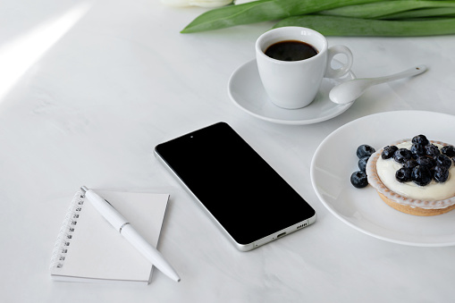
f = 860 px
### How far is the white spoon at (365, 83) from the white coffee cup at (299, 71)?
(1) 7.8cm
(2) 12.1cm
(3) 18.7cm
(1)

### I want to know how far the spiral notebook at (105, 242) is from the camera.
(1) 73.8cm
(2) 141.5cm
(1)

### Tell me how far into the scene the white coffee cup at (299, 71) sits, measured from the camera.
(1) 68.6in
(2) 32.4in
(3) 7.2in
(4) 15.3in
(2)

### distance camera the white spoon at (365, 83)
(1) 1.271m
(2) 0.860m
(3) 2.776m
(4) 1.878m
(2)

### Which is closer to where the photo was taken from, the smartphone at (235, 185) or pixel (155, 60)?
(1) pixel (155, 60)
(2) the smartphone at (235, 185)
(2)

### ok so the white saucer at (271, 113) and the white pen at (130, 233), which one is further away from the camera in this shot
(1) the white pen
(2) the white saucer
(2)

